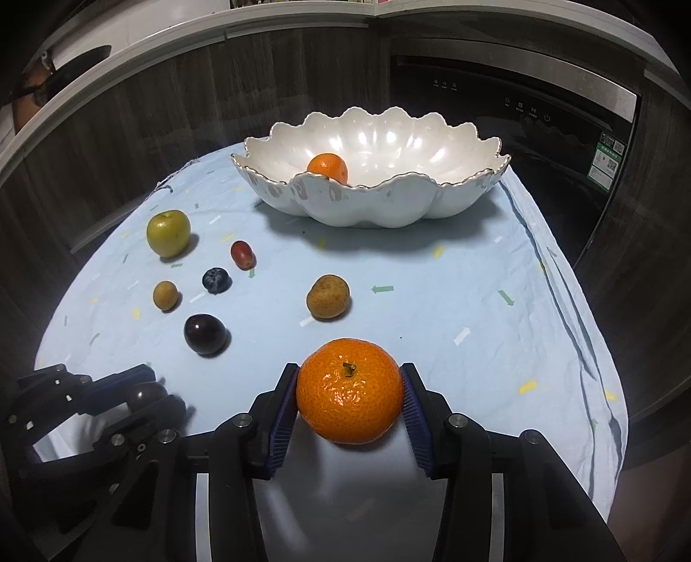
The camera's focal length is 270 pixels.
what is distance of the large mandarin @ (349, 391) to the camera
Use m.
0.091
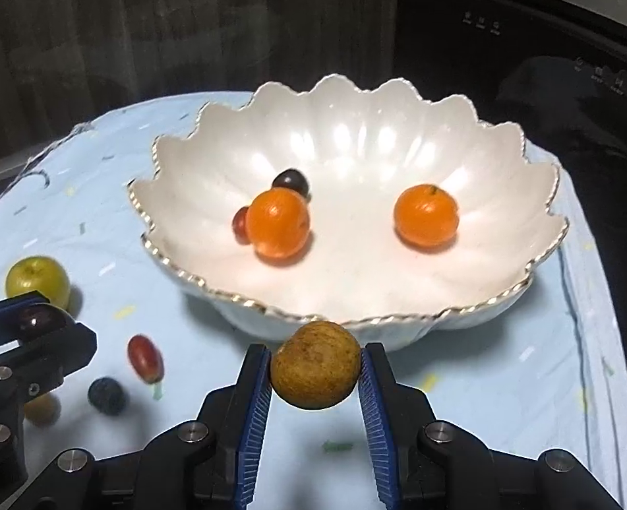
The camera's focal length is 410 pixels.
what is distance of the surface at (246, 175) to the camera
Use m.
0.334
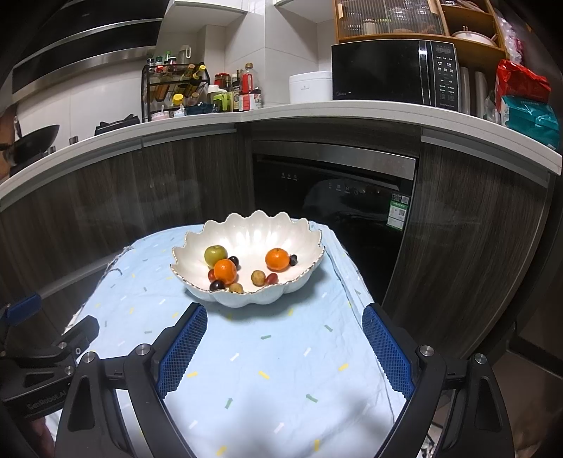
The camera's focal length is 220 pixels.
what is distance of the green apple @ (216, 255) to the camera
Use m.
0.401
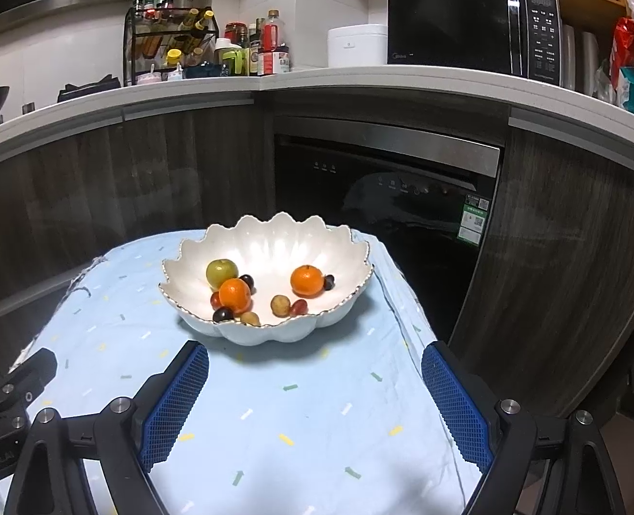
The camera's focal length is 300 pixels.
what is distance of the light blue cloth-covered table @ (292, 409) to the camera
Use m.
0.258
